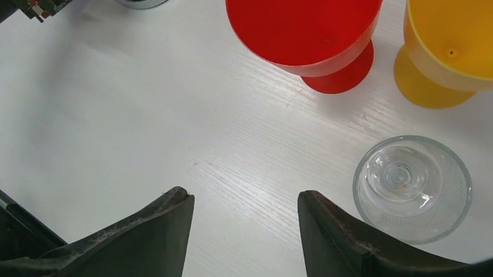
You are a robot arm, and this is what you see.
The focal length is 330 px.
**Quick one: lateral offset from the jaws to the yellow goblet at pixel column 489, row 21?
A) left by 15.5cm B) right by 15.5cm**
B)

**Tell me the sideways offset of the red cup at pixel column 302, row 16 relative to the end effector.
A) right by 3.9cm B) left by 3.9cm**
A)

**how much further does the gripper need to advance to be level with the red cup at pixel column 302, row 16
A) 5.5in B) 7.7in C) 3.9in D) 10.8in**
A)

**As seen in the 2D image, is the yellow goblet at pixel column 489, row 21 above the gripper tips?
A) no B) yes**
B)

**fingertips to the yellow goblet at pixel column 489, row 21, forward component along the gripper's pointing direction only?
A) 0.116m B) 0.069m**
A)

